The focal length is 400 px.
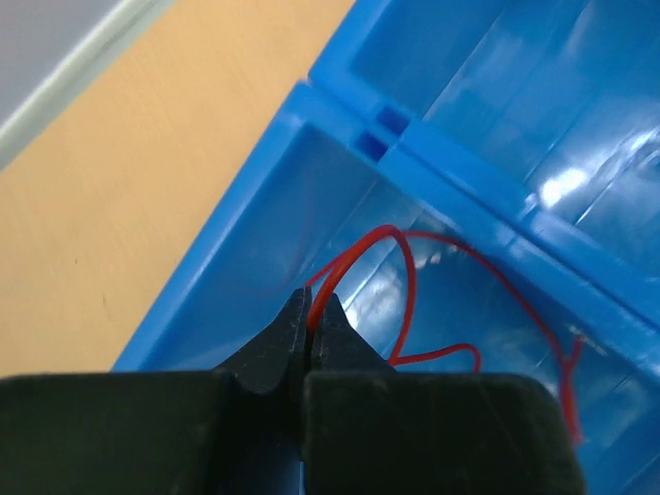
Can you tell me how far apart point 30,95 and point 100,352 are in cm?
22.9

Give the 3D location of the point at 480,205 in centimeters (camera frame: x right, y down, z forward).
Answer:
(4.6, -1.5, 12.7)

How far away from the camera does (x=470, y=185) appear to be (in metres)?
0.13

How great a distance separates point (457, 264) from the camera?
0.750 feet

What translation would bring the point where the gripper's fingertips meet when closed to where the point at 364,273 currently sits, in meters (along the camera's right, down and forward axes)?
(0.025, -0.004, 0.095)

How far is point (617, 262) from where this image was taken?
0.12m

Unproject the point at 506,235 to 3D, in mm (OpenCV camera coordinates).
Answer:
(54, -5, 124)

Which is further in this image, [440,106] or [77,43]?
[77,43]

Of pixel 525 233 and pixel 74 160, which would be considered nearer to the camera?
pixel 525 233

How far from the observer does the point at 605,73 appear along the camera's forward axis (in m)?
0.21

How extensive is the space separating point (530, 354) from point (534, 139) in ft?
0.38

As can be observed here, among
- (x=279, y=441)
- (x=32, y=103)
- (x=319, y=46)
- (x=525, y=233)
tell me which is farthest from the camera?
(x=32, y=103)

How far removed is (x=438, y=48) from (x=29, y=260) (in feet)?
1.21

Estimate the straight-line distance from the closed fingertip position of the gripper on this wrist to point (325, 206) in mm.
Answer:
68

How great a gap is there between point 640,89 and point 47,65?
0.42 meters

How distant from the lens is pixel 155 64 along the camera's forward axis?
303 mm

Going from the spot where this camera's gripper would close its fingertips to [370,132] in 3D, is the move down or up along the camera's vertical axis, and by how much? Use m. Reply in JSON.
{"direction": "up", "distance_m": 0.058}

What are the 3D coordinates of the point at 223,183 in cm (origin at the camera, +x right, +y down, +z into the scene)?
(-7.7, -4.9, 28.3)

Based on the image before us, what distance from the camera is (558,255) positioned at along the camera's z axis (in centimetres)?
12.0

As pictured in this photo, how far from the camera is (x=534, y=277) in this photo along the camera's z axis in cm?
12.2

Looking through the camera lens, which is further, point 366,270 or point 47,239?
point 47,239

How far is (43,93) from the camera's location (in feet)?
1.12

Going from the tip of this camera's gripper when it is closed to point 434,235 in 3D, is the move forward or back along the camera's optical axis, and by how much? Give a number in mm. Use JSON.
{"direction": "forward", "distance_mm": 82}

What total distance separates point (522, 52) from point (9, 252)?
0.43 metres

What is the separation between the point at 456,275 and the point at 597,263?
4.45 inches

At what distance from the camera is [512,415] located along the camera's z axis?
0.03 metres

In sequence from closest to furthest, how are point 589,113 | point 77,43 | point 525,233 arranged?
point 525,233, point 589,113, point 77,43
